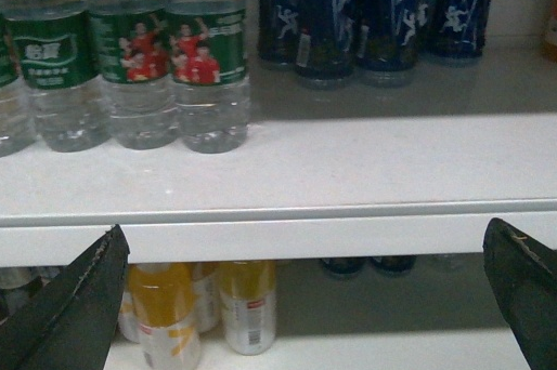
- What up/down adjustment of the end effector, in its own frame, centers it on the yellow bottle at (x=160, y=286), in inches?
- 10.6 inches down
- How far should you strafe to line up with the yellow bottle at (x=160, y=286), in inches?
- 4.3 inches to the left
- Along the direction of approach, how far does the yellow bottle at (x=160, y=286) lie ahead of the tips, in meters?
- 0.233 meters
